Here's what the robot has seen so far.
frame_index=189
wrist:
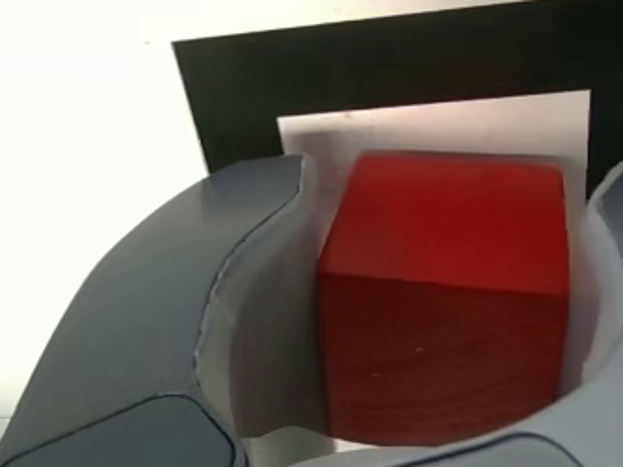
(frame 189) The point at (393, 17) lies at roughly 13.4 centimetres from the camera.
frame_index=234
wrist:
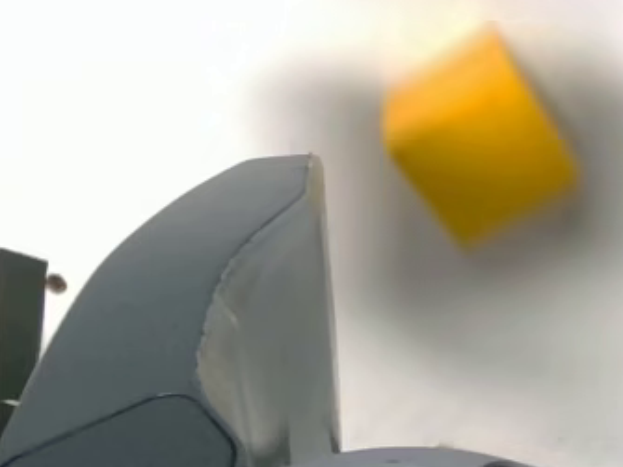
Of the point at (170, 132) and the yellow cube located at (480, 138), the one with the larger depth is the point at (170, 132).
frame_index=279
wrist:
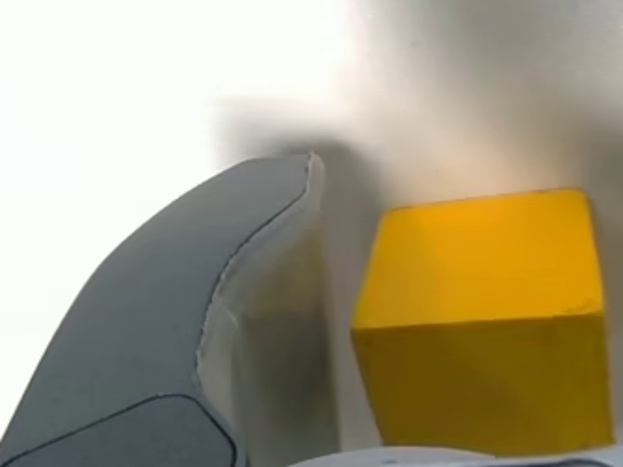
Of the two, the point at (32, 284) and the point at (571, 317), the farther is the point at (32, 284).
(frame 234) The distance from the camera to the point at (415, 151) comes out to 19.8 centimetres.
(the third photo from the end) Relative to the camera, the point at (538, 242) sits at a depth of 12.2 centimetres.
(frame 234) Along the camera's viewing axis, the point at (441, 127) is 19.4 centimetres out.
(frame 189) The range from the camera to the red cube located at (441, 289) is 11.7 centimetres.
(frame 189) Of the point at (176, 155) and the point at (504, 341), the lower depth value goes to the point at (504, 341).
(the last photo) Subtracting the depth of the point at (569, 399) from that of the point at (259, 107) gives 2.9 centimetres.
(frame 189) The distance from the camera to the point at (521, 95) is 14.0 centimetres.
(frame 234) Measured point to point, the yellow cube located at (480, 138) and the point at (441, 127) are 1.1 centimetres apart.
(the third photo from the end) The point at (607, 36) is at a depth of 13.1 centimetres.
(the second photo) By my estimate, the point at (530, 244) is 25.4 centimetres from the camera.
